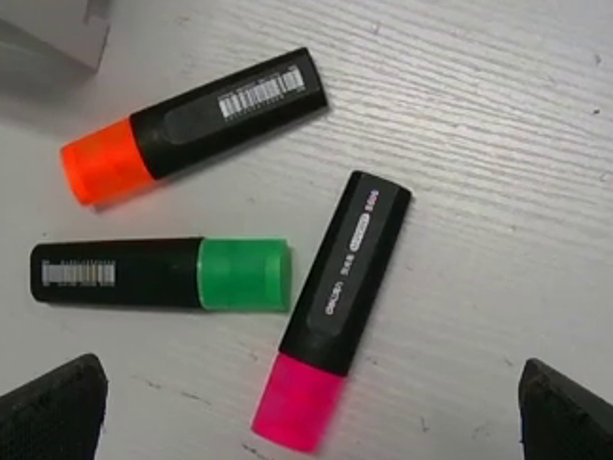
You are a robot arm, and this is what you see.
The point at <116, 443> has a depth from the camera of 29.9 centimeters.
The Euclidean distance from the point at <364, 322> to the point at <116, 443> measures 11.5 centimeters.
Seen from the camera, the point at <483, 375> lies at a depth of 26.9 centimeters.
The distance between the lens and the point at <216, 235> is 29.5 centimeters.
